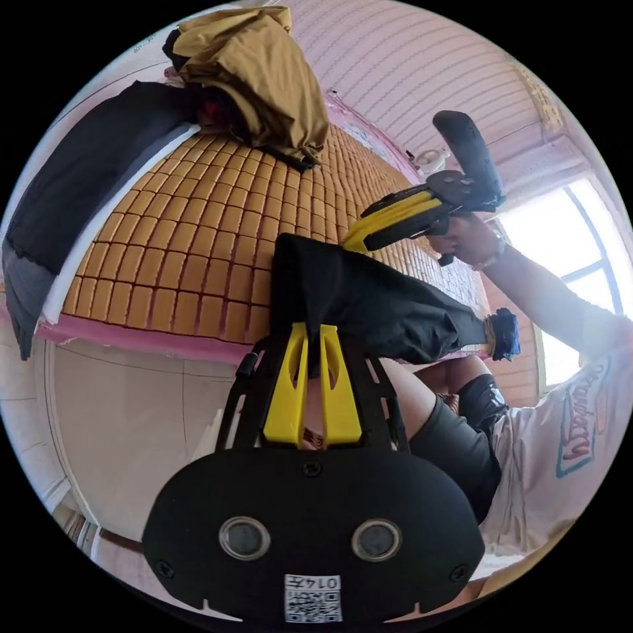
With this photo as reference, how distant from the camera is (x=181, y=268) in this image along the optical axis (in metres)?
0.129

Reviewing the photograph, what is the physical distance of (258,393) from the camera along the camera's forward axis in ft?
0.238

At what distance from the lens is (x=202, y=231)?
0.142 metres

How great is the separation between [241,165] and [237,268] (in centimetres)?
15.5

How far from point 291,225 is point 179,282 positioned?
13.6 cm

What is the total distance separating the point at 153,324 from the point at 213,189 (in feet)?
0.501

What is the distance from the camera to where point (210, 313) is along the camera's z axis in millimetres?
138

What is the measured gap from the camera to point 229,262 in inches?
6.02

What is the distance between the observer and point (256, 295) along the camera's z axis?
161mm

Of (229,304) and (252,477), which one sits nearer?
(252,477)

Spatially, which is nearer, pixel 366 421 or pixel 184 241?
pixel 366 421

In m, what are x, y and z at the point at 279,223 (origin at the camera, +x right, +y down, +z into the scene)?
(-0.044, -0.111, 0.189)

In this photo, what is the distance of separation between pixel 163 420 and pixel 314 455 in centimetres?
67.3

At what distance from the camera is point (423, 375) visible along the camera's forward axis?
78.2 centimetres

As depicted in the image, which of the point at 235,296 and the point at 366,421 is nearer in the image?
the point at 366,421

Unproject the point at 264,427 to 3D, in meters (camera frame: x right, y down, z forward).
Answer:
(-0.020, 0.039, 0.061)

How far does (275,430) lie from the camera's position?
61mm

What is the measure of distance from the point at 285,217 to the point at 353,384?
198 millimetres

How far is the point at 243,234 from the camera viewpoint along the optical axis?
16.4 centimetres

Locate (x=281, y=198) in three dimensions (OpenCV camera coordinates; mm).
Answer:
(-46, -154, 198)

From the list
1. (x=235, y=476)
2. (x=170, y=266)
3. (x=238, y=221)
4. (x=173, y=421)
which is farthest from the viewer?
(x=173, y=421)

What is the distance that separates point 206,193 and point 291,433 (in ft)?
0.741

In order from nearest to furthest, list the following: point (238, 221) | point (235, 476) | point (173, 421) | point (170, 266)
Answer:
point (235, 476) → point (170, 266) → point (238, 221) → point (173, 421)
